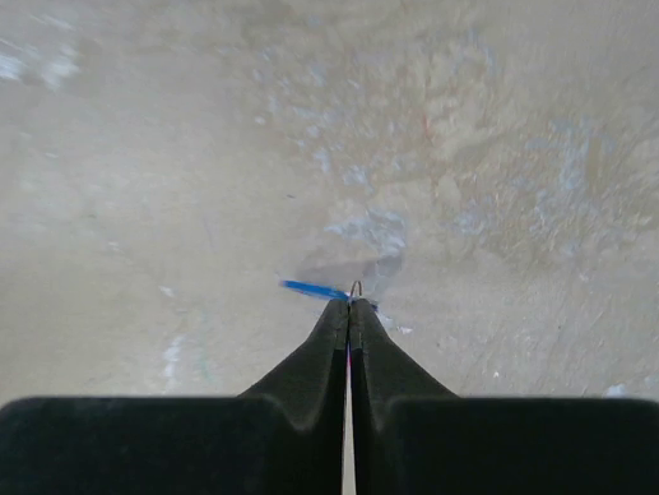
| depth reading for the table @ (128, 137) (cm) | 20 |
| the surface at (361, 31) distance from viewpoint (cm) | 19 |
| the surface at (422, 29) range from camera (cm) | 19 |
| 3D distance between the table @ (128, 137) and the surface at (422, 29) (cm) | 12 |
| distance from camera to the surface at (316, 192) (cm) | 20 |
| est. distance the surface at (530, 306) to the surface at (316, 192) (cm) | 10 |
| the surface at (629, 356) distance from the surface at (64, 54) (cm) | 26 |
